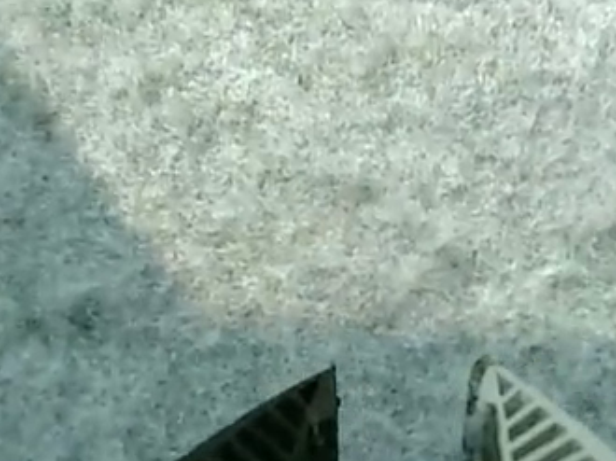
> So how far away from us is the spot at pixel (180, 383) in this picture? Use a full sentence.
The camera is separated from the spot at pixel (180, 383) by 0.14 m.
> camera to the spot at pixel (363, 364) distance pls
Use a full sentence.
From the viewpoint of this photo, the spot at pixel (363, 364) is 0.13 m away.
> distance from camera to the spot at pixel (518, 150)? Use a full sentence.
The picture puts the spot at pixel (518, 150) at a depth of 0.13 m.
